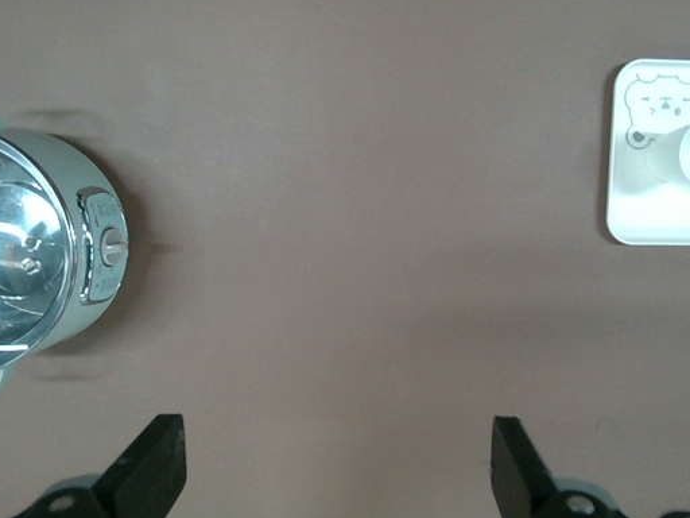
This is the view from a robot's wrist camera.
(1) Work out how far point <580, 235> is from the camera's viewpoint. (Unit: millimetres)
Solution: 631 millimetres.
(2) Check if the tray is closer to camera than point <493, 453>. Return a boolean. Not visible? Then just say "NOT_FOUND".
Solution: False.
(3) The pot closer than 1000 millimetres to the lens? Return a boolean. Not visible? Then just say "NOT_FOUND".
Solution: True.
